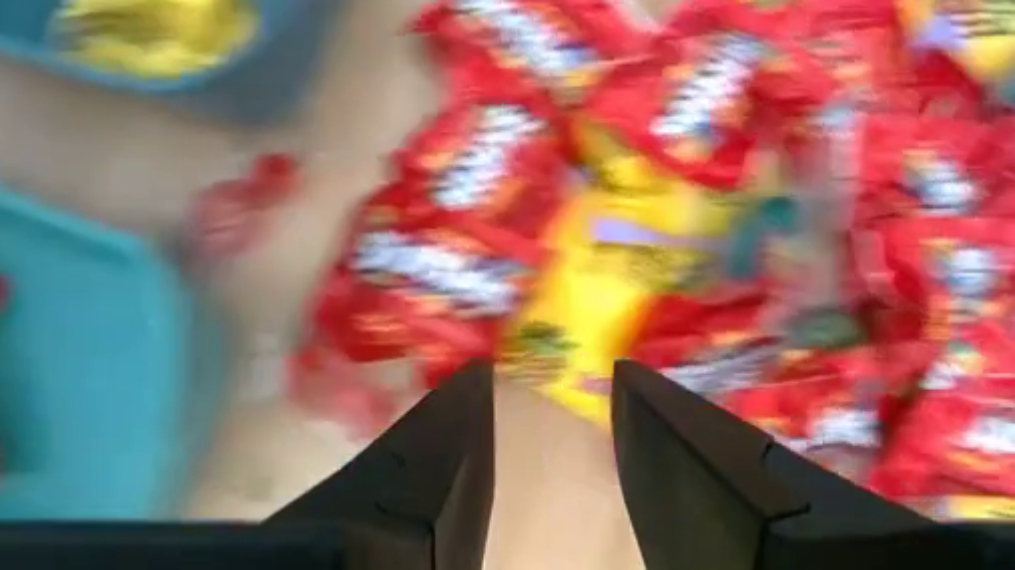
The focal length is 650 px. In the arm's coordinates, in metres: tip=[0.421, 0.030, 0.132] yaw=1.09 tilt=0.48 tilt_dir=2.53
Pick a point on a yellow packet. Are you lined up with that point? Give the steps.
Yellow packet: pixel (155, 21)
Spot straight below the gripper: (513, 373)
Gap right in the picture ≈ -0.125 m
Gap up in the picture ≈ 0.121 m
Picture right, in the arm's axes = (cos(yaw), sin(yaw)) = (cos(1.09), sin(1.09)) = (0.462, 0.887)
Picture up, in the arm's axes = (-sin(yaw), cos(yaw)) = (-0.887, 0.462)
Move = gap right × picture right + gap up × picture up = -0.125 × (0.462, 0.887) + 0.121 × (-0.887, 0.462) = (-0.165, -0.055) m
New position = tip + move = (0.421, 0.030) + (-0.165, -0.055) = (0.256, -0.025) m
Distance to move = √((-0.165)² + (-0.055)²) = 0.174 m
Lined up (within 0.02 m)? 0.174 ≥ 0.02, so no
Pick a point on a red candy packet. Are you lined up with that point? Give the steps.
Red candy packet: pixel (538, 9)
Spot straight below the gripper: (513, 373)
Gap right in the picture ≈ 0.010 m
Gap up in the picture ≈ 0.137 m
Picture right, in the arm's axes = (cos(yaw), sin(yaw)) = (cos(1.09), sin(1.09)) = (0.462, 0.887)
Picture up, in the arm's axes = (-sin(yaw), cos(yaw)) = (-0.887, 0.462)
Move = gap right × picture right + gap up × picture up = 0.010 × (0.462, 0.887) + 0.137 × (-0.887, 0.462) = (-0.117, 0.072) m
New position = tip + move = (0.421, 0.030) + (-0.117, 0.072) = (0.304, 0.102) m
Distance to move = √((-0.117)² + 0.072²) = 0.137 m
Lined up (within 0.02 m)? 0.137 ≥ 0.02, so no
